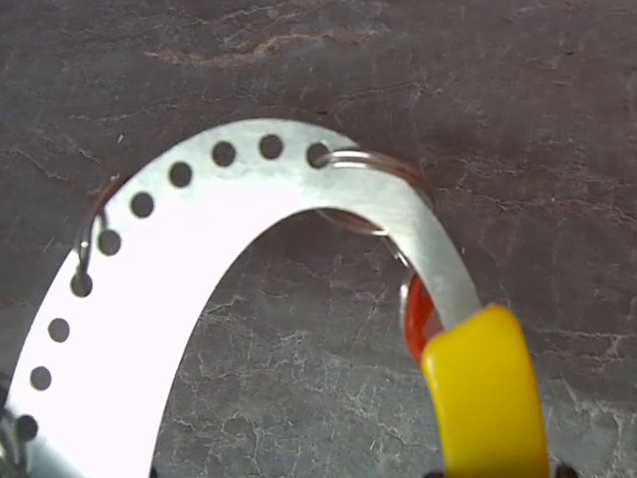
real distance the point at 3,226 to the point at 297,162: 16.2 inches
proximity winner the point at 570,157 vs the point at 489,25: the point at 570,157
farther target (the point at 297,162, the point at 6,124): the point at 6,124
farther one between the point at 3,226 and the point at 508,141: the point at 3,226
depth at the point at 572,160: 10.9 inches
